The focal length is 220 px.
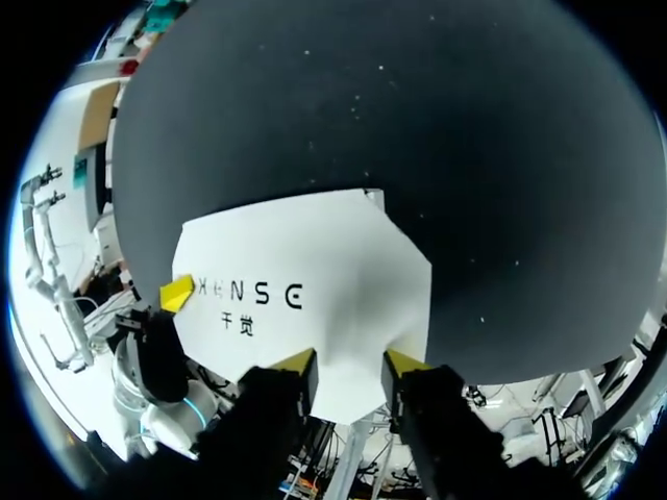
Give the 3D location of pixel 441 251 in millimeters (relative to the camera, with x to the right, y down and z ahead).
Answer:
(70, -12, 154)

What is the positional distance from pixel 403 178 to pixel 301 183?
8.1 centimetres

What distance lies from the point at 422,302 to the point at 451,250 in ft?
0.206

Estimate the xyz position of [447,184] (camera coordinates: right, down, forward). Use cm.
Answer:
(7.0, -5.8, 13.5)

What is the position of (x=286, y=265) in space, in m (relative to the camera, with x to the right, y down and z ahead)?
(-0.040, -0.001, 0.135)

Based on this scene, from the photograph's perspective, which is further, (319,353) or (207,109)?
(207,109)

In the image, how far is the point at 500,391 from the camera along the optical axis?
1083 mm

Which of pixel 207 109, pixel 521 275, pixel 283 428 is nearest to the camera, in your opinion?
pixel 283 428

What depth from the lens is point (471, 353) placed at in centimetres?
17.8

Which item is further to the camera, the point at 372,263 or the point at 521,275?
the point at 521,275

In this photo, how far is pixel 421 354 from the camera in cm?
11.2

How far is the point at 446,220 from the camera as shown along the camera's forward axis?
0.144 m

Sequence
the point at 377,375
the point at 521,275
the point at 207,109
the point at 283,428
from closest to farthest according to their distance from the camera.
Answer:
the point at 283,428, the point at 377,375, the point at 521,275, the point at 207,109

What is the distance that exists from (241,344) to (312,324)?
0.078 m

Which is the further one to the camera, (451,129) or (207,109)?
(207,109)

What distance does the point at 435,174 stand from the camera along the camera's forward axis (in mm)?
135

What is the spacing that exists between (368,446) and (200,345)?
92.94 inches

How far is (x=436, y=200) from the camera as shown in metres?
0.141

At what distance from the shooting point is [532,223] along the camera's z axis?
0.398ft

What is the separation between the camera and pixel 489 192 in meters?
0.126

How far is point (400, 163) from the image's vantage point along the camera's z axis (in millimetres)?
139

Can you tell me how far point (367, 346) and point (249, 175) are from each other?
0.581ft

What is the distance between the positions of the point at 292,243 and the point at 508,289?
0.171 meters
